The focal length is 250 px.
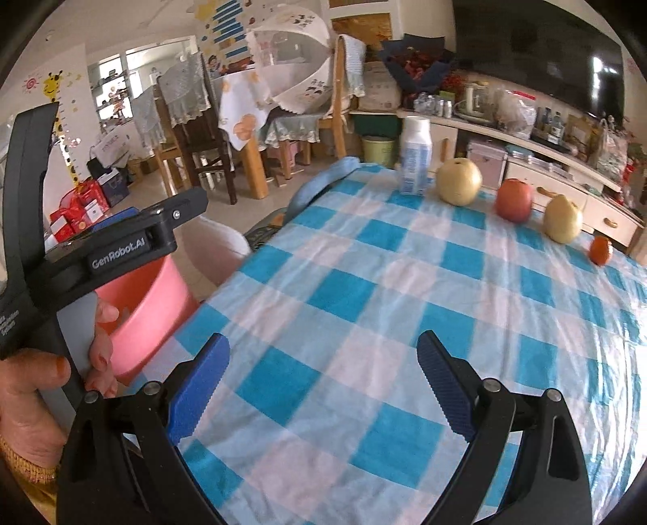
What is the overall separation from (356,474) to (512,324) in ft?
0.669

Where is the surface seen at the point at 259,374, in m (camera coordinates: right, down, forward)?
(-0.057, 0.093, 0.195)

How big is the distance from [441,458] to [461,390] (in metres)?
0.122

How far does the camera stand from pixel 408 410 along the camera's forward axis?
0.162m

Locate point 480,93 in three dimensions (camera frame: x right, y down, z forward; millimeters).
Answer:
(818, -917, 881)

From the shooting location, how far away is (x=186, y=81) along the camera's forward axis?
829mm

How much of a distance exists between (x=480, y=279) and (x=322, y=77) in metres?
1.228

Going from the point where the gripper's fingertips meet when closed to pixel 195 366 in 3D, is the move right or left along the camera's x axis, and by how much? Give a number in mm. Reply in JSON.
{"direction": "left", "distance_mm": 51}

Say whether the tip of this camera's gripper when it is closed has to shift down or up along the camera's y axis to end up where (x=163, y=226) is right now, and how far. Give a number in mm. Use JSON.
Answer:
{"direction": "up", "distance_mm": 53}

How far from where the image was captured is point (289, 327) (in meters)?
0.229

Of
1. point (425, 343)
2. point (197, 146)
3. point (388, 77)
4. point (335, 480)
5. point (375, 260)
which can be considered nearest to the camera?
point (425, 343)

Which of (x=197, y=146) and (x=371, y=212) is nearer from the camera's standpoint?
(x=371, y=212)

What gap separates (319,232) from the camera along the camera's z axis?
0.337m

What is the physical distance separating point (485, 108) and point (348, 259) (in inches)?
52.41

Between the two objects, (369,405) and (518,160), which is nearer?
(369,405)

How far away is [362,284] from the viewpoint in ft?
0.858

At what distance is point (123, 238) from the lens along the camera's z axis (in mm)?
76

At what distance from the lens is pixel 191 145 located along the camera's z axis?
1.242 metres

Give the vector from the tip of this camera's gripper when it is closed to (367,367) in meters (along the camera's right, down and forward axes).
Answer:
(0.034, 0.047, 0.064)

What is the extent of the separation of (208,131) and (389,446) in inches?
58.40

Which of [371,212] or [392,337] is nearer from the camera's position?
[392,337]

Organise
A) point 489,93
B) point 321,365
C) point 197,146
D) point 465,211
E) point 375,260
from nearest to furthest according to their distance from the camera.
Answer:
point 321,365
point 375,260
point 465,211
point 489,93
point 197,146

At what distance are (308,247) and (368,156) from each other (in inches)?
53.13

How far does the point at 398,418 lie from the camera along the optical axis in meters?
0.158

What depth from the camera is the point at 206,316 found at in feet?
0.801

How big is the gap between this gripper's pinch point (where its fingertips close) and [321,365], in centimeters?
8.4

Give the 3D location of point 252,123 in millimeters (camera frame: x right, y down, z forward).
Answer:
(-379, -745, 1099)
